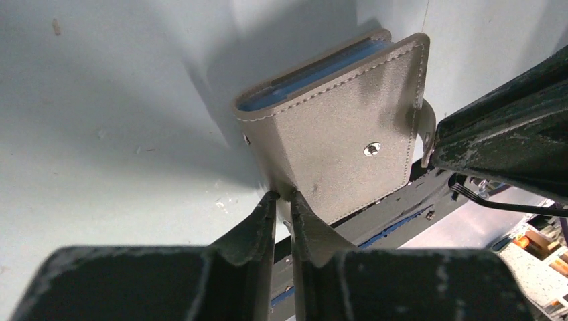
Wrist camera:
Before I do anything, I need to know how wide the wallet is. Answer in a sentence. A gripper closing on the wallet needs an opening of about 7.8 cm.
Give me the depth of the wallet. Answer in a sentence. The estimated depth of the wallet from the camera is 11.6 cm.
